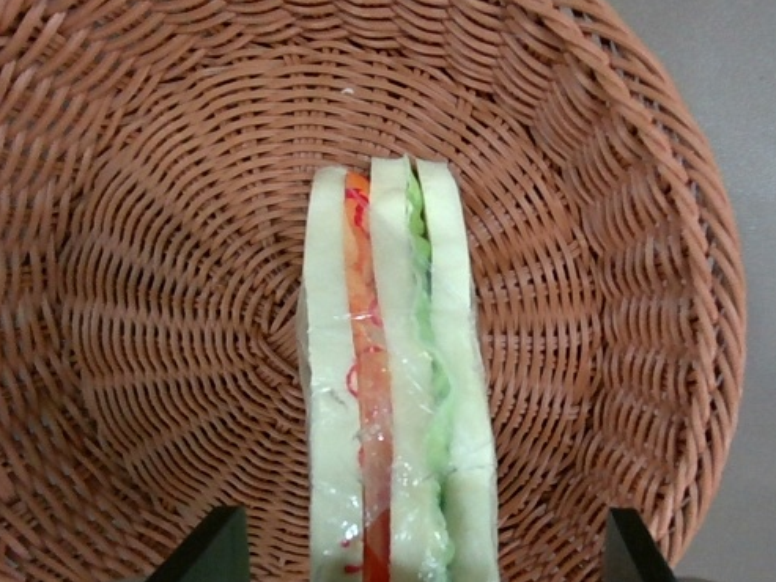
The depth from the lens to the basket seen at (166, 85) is 22.9 cm.
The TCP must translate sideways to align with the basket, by 10.4 cm left.
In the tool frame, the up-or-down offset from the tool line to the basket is 12.9 cm up.
